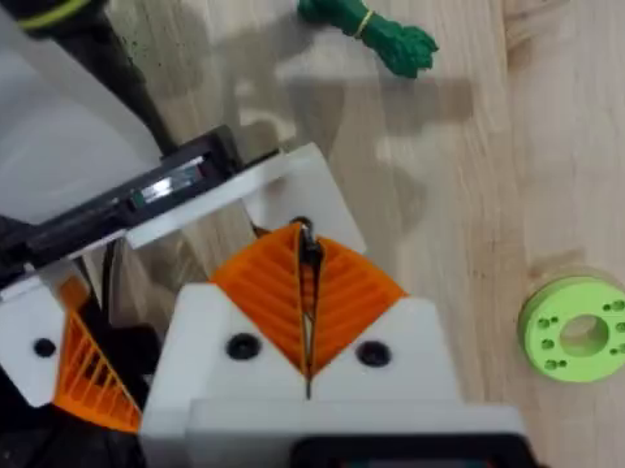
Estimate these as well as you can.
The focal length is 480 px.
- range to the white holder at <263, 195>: 8 in
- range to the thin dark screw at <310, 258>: 7 in
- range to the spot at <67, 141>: 6 in
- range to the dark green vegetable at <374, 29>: 12 in
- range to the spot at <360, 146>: 14 in
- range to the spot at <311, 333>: 6 in
